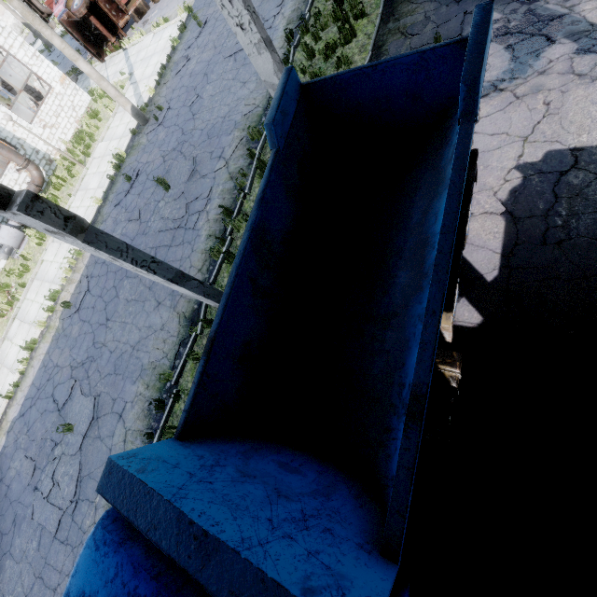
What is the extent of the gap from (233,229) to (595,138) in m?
8.19

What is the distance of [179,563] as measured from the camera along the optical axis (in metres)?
2.37

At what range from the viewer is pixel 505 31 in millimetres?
6930

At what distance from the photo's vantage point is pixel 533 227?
211 inches

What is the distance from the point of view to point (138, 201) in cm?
1230

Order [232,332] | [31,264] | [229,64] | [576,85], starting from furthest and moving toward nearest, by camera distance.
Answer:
[31,264] → [229,64] → [576,85] → [232,332]

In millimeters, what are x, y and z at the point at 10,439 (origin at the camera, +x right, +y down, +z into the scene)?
(-10575, 5193, 10969)

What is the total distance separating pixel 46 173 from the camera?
1823 centimetres

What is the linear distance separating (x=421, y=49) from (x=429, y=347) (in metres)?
3.96

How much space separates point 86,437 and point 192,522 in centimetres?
901

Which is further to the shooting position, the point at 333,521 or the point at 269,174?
the point at 269,174

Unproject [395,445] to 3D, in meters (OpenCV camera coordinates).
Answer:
(1.06, 1.61, 3.27)

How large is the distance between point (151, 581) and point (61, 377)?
11.1m

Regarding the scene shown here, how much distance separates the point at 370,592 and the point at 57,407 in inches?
477

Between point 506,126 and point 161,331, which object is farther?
point 161,331

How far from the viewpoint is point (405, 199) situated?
470cm

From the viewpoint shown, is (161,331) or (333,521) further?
(161,331)

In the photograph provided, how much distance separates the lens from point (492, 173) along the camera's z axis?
6008mm

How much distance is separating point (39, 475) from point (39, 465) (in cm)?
29

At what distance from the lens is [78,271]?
12734mm

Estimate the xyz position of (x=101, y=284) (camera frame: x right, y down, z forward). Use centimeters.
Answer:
(-764, -52, 1155)

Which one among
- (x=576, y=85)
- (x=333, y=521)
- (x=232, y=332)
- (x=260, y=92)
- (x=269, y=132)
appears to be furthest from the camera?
(x=260, y=92)

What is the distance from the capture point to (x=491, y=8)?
3293mm
